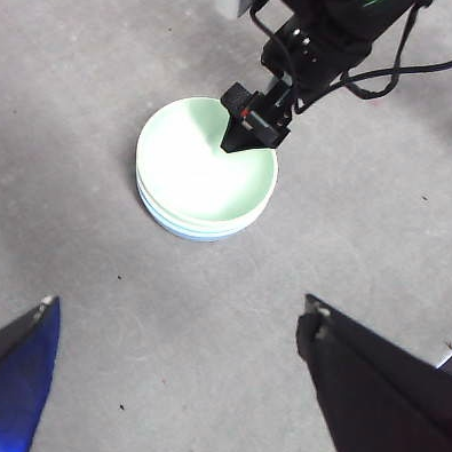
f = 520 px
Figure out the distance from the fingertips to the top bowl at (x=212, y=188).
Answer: About 15.6 inches
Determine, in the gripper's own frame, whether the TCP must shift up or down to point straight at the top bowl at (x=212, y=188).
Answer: Down
